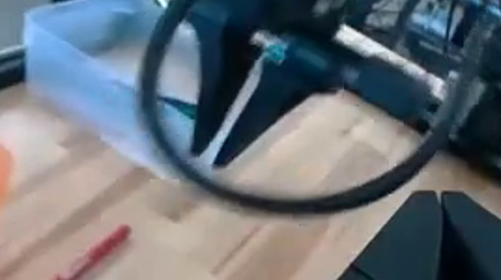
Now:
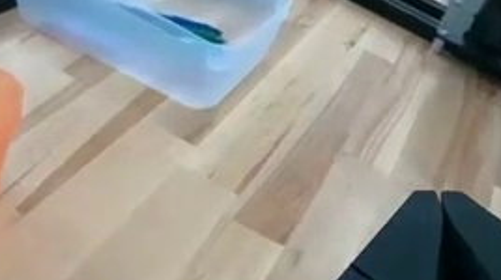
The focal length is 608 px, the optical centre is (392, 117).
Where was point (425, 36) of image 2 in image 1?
[417, 128]
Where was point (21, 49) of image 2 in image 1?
[21, 122]
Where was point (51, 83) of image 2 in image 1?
[44, 155]
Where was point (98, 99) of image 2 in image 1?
[89, 173]
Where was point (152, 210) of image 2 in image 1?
out of view
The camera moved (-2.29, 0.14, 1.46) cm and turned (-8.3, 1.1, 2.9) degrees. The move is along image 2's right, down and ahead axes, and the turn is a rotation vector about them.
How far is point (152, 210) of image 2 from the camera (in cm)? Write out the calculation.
Match in image 1: out of view, so can't triangulate
Depth ≈ 37.0 cm
